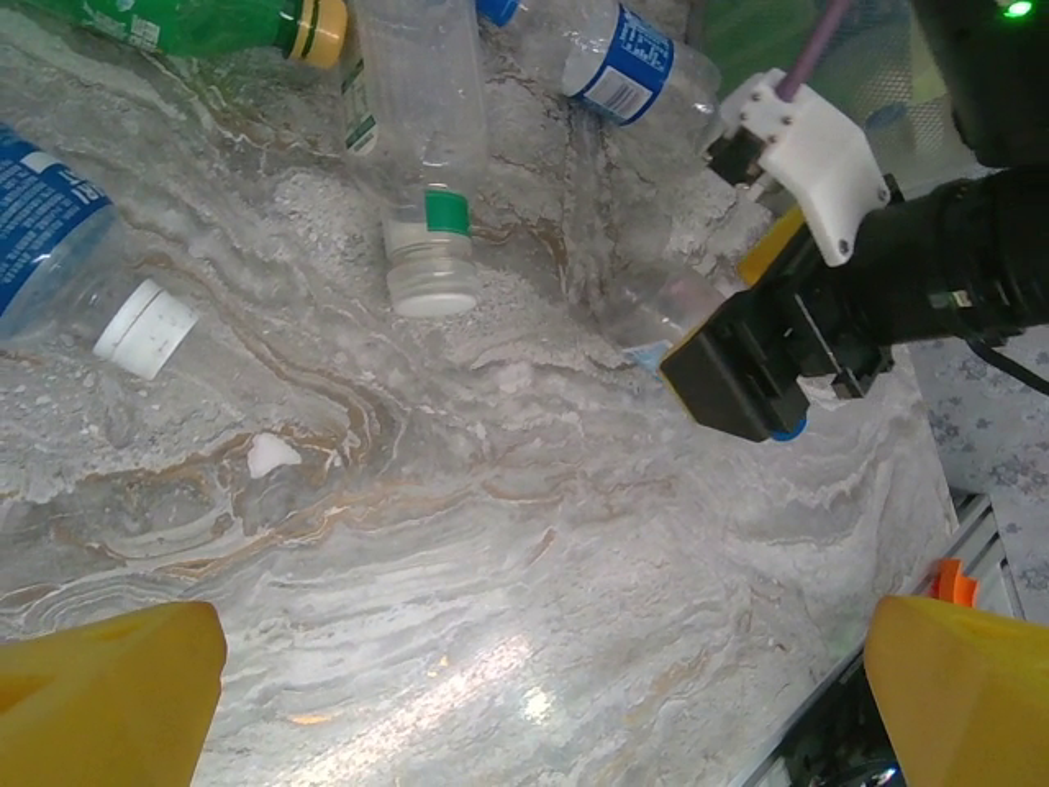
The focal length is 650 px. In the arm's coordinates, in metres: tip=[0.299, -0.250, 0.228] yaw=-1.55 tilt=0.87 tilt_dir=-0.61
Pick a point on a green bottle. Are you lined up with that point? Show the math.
Green bottle: at (184, 28)
Where the gripper would land if lowered straight down: (247, 572)
Offset right in the picture ≈ -0.050 m
Offset up in the picture ≈ 0.204 m
Picture right, in the arm's axes = (cos(yaw), sin(yaw)) = (cos(-1.55), sin(-1.55)) = (0.021, -1.000)
Picture up, in the arm's axes = (-sin(yaw), cos(yaw)) = (1.000, 0.021)
Move = offset right × picture right + offset up × picture up = -0.050 × (0.021, -1.000) + 0.204 × (1.000, 0.021) = (0.203, 0.054) m
Goal = tip + move = (0.299, -0.250) + (0.203, 0.054) = (0.502, -0.196) m
Distance to move = √(0.203² + 0.054²) = 0.210 m
Lined up (within 0.02 m)? 0.210 ≥ 0.02, so no
